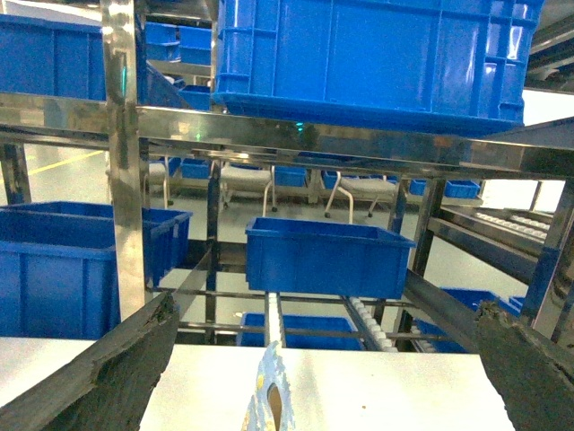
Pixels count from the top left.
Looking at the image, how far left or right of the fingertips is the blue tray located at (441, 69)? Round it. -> right 7 inches
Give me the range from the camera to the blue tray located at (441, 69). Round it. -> 18 inches
